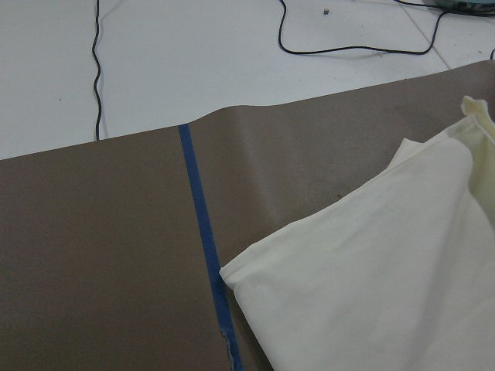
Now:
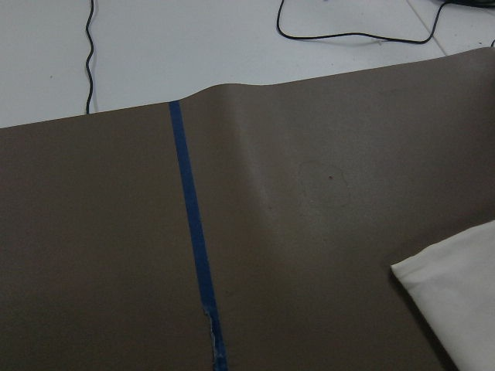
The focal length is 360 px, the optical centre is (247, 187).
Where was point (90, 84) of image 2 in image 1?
[99, 108]
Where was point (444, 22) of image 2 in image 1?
[443, 32]
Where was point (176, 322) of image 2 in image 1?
[195, 344]
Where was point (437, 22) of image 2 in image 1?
[436, 33]
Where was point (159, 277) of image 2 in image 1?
[177, 300]
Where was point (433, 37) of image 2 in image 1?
[433, 47]
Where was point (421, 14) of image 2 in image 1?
[420, 25]
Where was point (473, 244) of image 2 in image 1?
[481, 258]
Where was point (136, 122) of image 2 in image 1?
[148, 146]
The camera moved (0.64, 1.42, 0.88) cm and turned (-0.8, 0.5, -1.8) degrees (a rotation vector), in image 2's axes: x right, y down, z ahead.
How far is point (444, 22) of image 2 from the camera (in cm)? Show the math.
Same point in image 1: (443, 32)
Lens distortion: small
Without the rotation = (443, 32) rotated by (0.8, -0.5, 1.8) degrees = (445, 33)
Disparity in y = 33 - 22 = 11 px
Pixels from centre = 33 - 187 = -154 px
Depth = (focal length × move down - pixels from centre × move ahead) / disparity = (360 × 1.42 - (-154) × 0.88) / 11 = (511.2 - (-135.52)) / 11 = 646.72 / 11 = 58.8 cm
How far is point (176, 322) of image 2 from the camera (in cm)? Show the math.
Same point in image 1: (195, 344)
Lens distortion: small
Without the rotation = (195, 344) rotated by (0.8, -0.5, 1.8) degrees = (187, 337)
Disparity in y = 337 - 322 = 15 px
Pixels from centre = 337 - 187 = 150 px
Depth = (focal length × move down - pixels from centre × move ahead) / disparity = (360 × 1.42 - 150 × 0.88) / 15 = (511.2 - 132) / 15 = 379.2 / 15 = 25.3 cm
